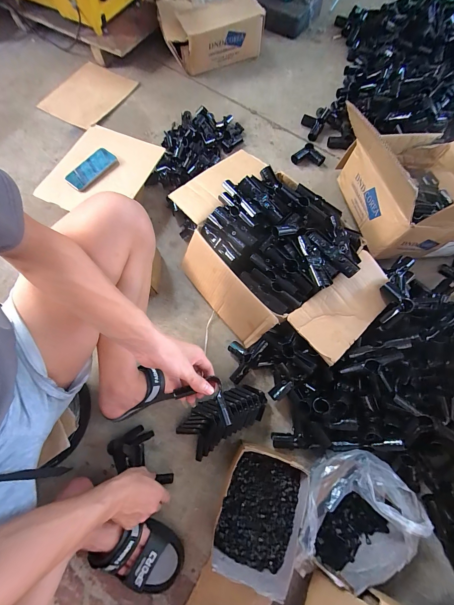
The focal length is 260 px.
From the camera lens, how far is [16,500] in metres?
0.39

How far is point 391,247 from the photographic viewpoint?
2.217ft

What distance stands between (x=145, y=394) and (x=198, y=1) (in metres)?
1.44

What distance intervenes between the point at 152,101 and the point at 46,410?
1142 millimetres

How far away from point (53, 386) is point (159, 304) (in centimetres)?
33.4

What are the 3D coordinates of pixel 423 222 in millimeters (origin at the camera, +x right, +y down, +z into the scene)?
(437, -180, 584)

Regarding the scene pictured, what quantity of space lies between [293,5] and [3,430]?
173.5cm

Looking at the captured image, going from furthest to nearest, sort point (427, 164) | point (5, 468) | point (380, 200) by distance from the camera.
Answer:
point (427, 164)
point (380, 200)
point (5, 468)

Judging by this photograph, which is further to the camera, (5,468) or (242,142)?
(242,142)

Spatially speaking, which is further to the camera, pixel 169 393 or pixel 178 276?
pixel 178 276

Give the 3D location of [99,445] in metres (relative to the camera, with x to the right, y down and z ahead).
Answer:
(-0.297, 0.332, 0.609)

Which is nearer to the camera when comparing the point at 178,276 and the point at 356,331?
the point at 356,331

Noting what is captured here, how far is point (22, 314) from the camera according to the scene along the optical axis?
424mm

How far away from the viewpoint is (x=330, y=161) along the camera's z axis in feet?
2.98

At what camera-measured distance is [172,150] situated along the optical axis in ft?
2.82

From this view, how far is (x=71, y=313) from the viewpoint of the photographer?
38.6 centimetres

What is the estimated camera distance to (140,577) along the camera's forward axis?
1.652 feet

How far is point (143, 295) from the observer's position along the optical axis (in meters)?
0.51

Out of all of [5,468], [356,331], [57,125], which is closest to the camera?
[5,468]

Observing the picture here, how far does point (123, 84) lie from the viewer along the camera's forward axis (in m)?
1.04

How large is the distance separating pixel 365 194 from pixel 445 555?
32.48 inches

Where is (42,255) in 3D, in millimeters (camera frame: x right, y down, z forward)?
(-248, -63, 344)

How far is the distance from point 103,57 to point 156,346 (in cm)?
132.5
